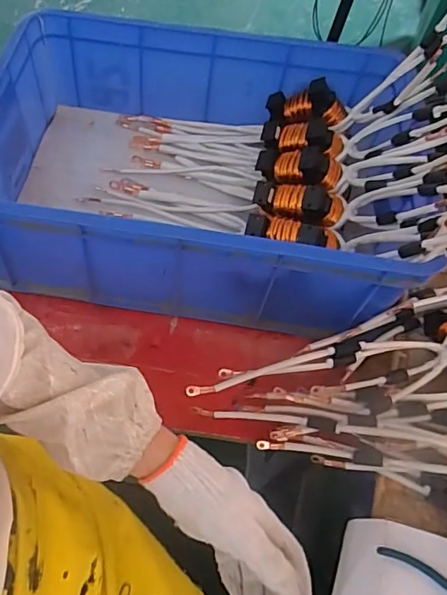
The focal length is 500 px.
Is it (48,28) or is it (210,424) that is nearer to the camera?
(210,424)

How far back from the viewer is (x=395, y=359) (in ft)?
2.29

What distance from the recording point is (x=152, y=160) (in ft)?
2.80

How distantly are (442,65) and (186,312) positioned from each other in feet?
1.60

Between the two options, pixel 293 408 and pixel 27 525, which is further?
pixel 293 408

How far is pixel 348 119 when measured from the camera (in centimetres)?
81.6

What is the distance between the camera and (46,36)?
771 millimetres

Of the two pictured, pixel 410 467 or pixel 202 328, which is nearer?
pixel 410 467

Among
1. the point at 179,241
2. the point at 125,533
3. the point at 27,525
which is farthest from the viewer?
the point at 179,241

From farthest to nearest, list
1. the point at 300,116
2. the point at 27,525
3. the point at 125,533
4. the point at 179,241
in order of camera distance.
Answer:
the point at 300,116, the point at 179,241, the point at 125,533, the point at 27,525

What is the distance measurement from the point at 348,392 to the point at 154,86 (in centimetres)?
59.6

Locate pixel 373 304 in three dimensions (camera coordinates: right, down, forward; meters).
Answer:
(0.186, 0.004, 0.667)

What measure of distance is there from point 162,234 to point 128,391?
216 millimetres

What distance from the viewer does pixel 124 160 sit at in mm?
848

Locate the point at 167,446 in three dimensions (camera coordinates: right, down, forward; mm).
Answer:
(-48, 118, 409)

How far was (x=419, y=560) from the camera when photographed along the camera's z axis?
1.784ft

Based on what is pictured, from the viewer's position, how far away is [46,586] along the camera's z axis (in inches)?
16.08

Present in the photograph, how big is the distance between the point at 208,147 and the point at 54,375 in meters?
0.60

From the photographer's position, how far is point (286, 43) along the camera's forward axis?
77.3cm

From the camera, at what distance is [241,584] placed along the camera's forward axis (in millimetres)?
456

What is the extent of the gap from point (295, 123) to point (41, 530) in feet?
2.19

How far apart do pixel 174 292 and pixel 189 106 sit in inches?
15.43

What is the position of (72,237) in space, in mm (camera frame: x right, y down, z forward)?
(-187, -77, 589)
